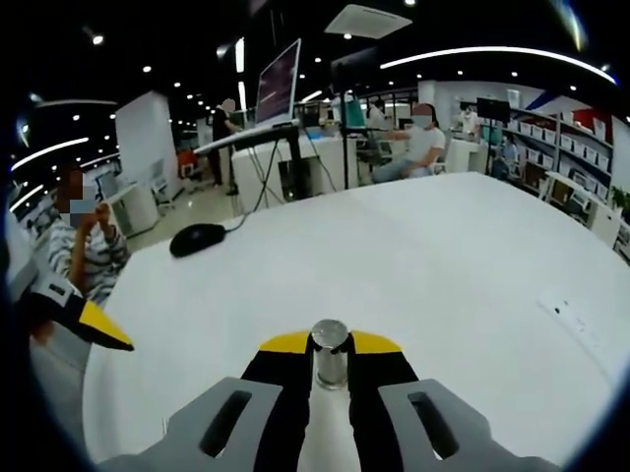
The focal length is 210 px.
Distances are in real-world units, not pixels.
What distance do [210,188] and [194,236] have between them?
171.71 inches

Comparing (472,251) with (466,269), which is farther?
(472,251)

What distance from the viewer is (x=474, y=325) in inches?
5.92

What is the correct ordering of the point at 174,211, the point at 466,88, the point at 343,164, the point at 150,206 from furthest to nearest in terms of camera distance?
the point at 466,88 > the point at 174,211 > the point at 150,206 > the point at 343,164

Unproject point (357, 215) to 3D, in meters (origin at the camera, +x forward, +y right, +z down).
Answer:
(0.371, 0.059, -0.044)

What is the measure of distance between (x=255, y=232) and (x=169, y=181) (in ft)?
13.876

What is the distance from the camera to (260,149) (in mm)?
1629

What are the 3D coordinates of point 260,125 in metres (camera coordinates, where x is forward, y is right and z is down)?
(0.615, -0.222, -0.396)

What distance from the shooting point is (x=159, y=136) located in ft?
9.000

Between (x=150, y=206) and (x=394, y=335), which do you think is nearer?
(x=394, y=335)

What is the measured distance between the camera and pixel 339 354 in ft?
0.350

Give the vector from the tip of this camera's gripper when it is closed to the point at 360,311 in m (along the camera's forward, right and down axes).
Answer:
(0.066, 0.031, 0.007)

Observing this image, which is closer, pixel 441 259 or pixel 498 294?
pixel 498 294

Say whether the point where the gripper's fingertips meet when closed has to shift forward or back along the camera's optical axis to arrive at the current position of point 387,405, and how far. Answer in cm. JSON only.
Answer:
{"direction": "back", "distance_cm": 8.1}

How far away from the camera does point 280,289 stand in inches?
8.85

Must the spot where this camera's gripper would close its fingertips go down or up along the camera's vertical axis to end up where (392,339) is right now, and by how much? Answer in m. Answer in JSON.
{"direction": "down", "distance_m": 0.024}

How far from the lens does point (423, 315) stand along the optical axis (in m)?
0.175

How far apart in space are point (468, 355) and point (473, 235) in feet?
0.743

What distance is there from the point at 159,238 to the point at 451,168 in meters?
4.205

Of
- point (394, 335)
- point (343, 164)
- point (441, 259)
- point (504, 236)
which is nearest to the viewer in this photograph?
point (394, 335)

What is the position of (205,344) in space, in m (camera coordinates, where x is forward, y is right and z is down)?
(0.159, -0.116, 0.101)

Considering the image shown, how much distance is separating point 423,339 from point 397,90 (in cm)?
634.6

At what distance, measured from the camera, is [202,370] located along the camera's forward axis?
0.135m

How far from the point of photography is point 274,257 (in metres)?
0.280

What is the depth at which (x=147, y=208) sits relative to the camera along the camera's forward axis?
2.270m

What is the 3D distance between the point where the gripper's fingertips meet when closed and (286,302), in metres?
0.094

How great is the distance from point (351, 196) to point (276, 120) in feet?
1.003
